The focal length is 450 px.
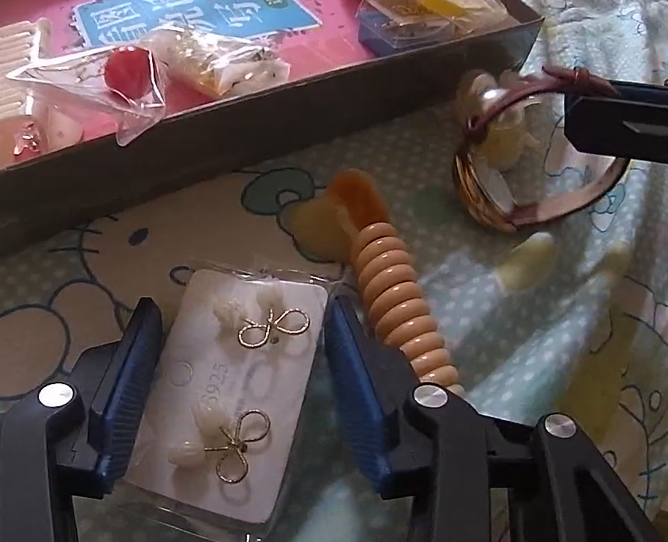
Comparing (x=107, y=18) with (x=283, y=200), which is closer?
(x=283, y=200)

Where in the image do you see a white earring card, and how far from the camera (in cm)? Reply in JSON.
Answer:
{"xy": [242, 395], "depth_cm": 10.7}

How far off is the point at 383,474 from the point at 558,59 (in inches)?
11.25

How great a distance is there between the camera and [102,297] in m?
0.126

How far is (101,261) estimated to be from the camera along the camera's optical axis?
5.19 inches

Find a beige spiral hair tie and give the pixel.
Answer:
(396, 292)

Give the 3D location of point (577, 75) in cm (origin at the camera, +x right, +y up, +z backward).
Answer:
(8.7, 6.1, -12.8)

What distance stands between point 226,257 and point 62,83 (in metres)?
0.074

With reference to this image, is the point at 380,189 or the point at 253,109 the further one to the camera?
the point at 380,189

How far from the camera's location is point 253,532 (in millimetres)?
99

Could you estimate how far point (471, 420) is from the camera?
0.080m

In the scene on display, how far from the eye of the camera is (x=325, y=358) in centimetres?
12.7

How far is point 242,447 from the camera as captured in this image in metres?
0.102

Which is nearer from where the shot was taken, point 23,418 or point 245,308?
point 23,418

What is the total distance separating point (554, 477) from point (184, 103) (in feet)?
0.577

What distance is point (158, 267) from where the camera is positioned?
0.445 ft

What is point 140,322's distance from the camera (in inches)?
3.98

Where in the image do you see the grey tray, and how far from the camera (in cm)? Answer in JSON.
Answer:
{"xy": [65, 204], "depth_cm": 12.3}

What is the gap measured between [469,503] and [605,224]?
0.542 feet

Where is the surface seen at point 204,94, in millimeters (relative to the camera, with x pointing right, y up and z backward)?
(-50, 70, -163)
